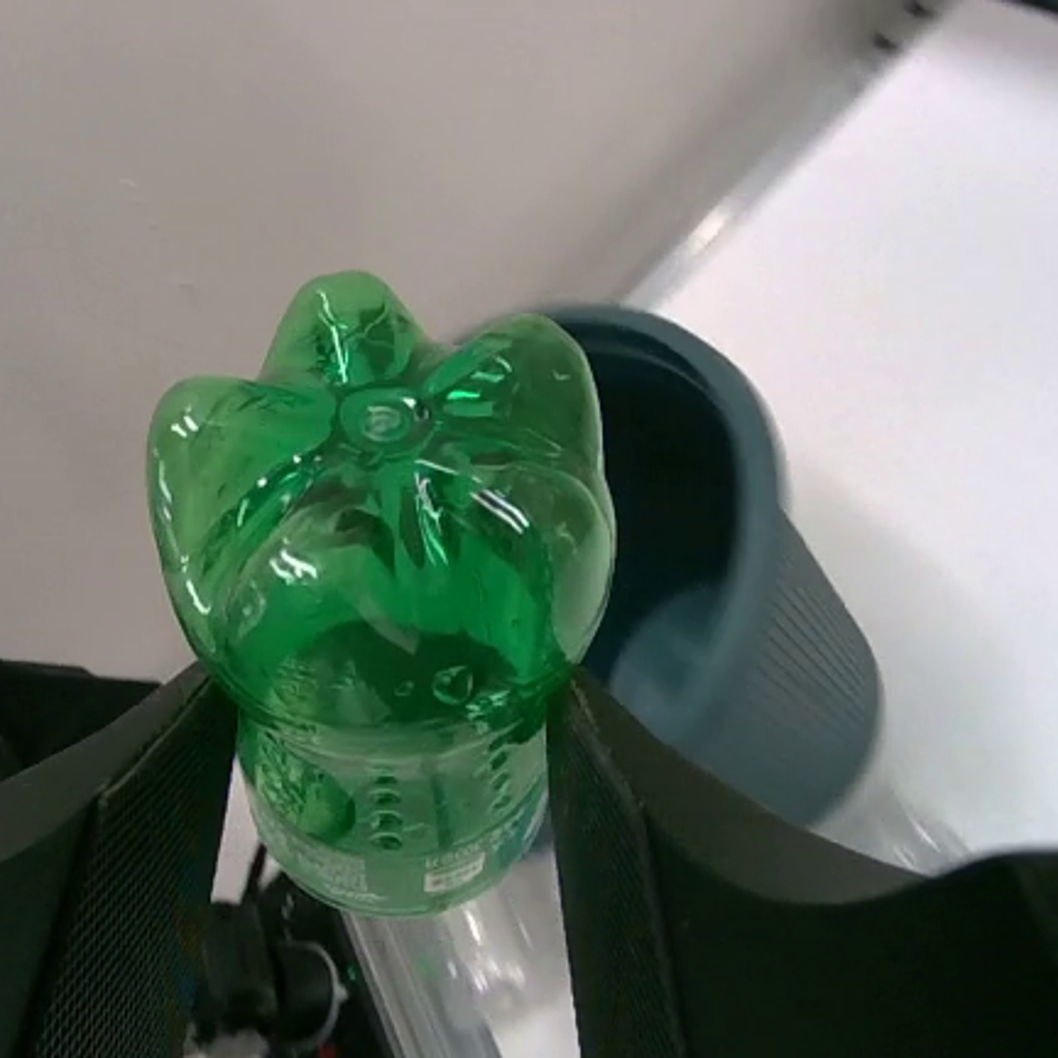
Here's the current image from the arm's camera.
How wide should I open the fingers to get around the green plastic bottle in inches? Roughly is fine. 2
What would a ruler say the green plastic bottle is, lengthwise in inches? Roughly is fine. 3
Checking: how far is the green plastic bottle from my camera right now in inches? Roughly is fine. 4
